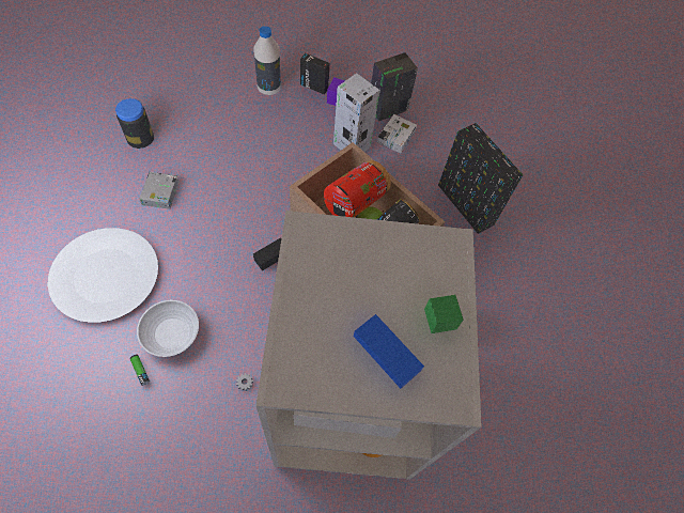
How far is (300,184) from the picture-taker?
1260mm

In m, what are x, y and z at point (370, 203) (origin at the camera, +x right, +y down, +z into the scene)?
(0.063, -0.118, 1.233)

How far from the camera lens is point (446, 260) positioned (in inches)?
29.82

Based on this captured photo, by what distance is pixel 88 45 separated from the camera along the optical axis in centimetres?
159.4

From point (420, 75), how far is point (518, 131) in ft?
1.090

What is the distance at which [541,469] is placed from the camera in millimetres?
1106

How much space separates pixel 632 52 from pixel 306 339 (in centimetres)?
159.5

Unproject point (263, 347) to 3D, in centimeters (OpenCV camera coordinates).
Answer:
(-17.0, 19.8, 119.1)

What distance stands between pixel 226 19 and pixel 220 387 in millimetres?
1136

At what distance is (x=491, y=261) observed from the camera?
133.2cm

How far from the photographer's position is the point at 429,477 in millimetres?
1086

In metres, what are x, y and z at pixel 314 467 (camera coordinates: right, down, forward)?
(-0.053, 0.411, 1.072)

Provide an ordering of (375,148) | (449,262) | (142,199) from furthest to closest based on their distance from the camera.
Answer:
(375,148) > (142,199) > (449,262)

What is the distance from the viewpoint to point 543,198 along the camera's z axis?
1.433 meters

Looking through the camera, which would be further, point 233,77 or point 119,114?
point 233,77

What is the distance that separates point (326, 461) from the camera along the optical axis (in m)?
1.079

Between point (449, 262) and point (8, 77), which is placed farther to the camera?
point (8, 77)

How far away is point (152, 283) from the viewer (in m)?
1.230

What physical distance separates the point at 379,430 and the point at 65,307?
2.502ft

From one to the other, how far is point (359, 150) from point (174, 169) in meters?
0.477

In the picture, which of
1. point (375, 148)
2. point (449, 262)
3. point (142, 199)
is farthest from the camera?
point (375, 148)

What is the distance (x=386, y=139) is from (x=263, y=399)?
0.963 meters
